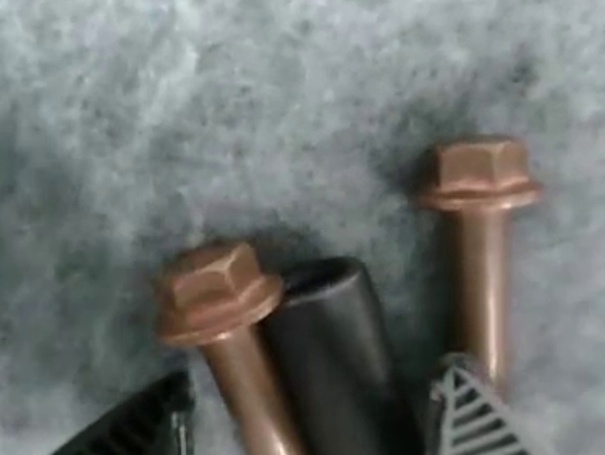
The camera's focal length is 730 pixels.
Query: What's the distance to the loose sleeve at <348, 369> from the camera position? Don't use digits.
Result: Eleven centimetres.
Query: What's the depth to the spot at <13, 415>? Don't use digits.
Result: Eleven centimetres.
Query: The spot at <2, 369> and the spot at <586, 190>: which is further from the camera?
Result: The spot at <586, 190>.
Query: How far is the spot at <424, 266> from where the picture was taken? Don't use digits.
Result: Twelve centimetres.
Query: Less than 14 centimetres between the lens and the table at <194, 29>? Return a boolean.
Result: True
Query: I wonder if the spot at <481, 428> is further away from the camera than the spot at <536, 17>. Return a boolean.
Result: False
